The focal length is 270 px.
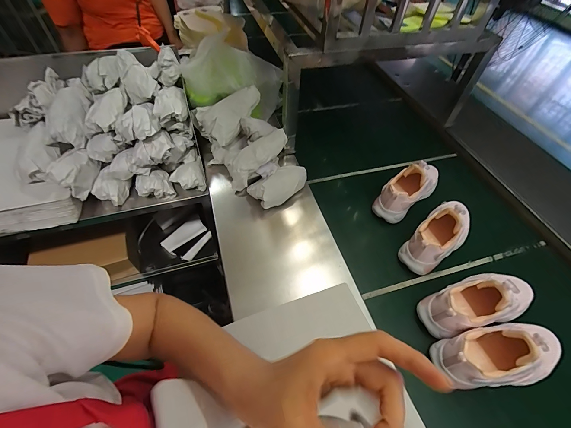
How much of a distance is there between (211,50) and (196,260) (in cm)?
65.1

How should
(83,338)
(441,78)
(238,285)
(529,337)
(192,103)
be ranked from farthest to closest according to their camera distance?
1. (238,285)
2. (441,78)
3. (192,103)
4. (529,337)
5. (83,338)

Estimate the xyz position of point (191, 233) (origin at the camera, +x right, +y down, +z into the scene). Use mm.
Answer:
(-344, 71, 1004)

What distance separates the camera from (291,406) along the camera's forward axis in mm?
181

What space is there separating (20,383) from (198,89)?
0.653m

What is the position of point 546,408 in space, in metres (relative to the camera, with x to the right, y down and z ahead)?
(0.413, 0.308, 0.437)

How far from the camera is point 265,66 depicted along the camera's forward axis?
71.1cm

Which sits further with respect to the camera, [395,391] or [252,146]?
[252,146]

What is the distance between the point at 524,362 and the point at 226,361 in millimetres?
433

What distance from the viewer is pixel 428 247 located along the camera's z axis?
52.5cm

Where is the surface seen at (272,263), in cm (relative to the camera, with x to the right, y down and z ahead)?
(-6.8, 24.3, 136.3)

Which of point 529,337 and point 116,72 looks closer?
point 529,337

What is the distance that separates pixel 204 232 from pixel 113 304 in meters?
0.742

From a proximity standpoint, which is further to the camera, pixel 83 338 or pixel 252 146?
pixel 252 146

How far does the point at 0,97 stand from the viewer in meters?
0.716

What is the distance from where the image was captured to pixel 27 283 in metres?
0.218

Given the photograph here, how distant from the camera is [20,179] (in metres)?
0.613

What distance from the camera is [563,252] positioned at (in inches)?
24.82

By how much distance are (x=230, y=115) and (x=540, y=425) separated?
809 millimetres

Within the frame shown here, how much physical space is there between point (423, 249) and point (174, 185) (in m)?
0.597

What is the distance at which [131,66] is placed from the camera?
2.155 feet

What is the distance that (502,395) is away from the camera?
457 millimetres

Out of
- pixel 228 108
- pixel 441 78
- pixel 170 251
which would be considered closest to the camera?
pixel 228 108
